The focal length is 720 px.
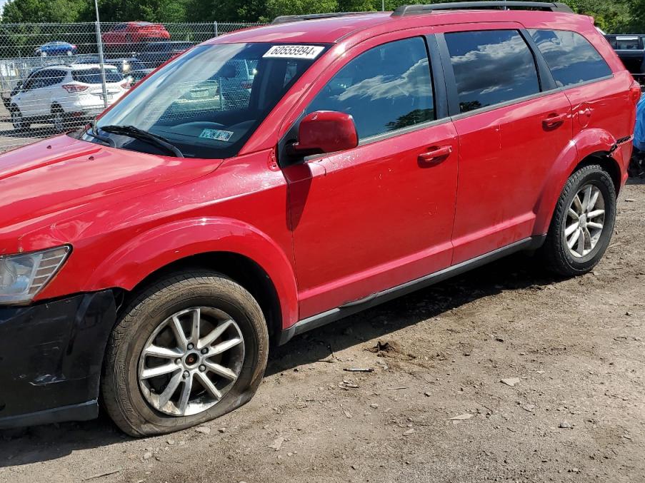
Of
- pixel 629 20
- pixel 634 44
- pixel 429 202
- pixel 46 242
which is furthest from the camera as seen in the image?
pixel 629 20

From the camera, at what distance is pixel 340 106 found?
147 inches

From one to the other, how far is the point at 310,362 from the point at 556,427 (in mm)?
1362

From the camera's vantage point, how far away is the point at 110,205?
300 centimetres

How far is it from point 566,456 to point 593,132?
8.65 ft

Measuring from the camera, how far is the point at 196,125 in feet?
12.2

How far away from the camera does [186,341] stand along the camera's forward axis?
3241 millimetres

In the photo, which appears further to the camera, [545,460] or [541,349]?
[541,349]

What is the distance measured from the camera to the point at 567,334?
4.47 m

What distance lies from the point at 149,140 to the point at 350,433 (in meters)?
1.77

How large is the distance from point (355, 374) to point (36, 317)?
180 cm

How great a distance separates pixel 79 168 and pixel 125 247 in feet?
2.21

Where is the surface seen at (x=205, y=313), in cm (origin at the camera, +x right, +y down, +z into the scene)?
(-54, 33, 330)

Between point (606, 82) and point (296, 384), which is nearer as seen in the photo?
point (296, 384)

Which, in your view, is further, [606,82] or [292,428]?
[606,82]

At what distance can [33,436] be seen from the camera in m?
3.36

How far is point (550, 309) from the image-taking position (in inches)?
191

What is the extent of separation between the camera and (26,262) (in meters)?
2.81

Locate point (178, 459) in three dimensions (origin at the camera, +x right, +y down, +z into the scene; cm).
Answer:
(-63, 96, 316)

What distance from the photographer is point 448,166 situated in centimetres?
412

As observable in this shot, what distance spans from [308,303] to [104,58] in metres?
14.7

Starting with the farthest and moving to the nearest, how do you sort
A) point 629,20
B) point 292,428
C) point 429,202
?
point 629,20, point 429,202, point 292,428

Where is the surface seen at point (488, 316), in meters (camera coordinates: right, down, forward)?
(1.07, 0.48, 4.77)
